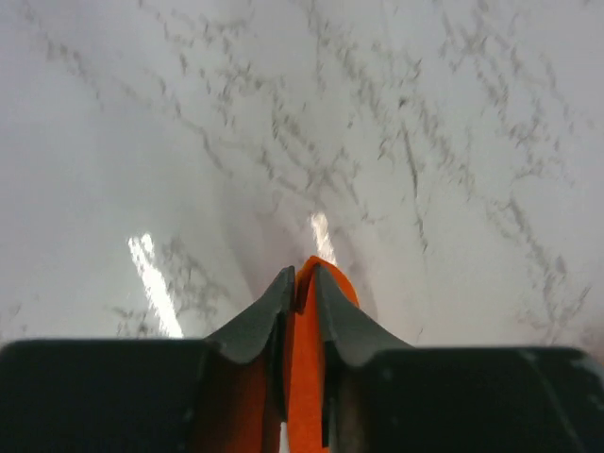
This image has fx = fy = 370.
Operator: I want to know how far the spot at pixel <471, 268> is from the camera. Use a full sentence.
Robot: The z-distance from the camera to the spot at pixel <471, 268> is 26.1 centimetres.
Operator: From where this photo was taken, how far away is the spot at pixel <457, 116>? Use a full sentence.
Robot: The spot at pixel <457, 116> has a depth from the camera of 23.7 centimetres.
Operator: Measure the spot at pixel <1, 168> to the spot at pixel <457, 116>, straight line. Use a full sentence.
Robot: The distance of the spot at pixel <1, 168> from the spot at pixel <457, 116> is about 25.7 centimetres.
